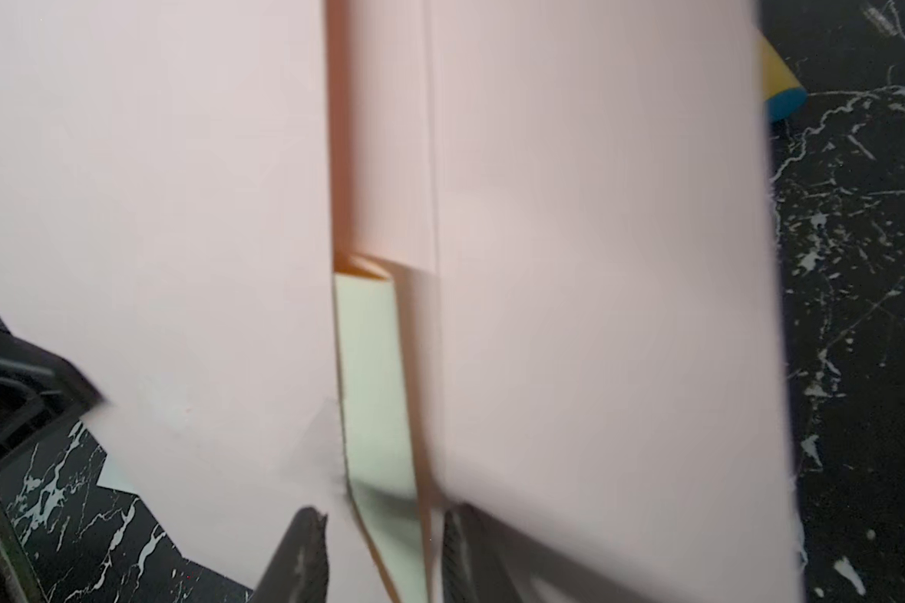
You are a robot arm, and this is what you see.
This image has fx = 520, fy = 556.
To place the paper at (x=69, y=90) at the pale cream strip at (x=371, y=377), the robot would have to move it horizontally to the right in the image.
The answer for where the paper at (x=69, y=90) is vertically in the image relative to the pale cream strip at (x=371, y=377) is up.
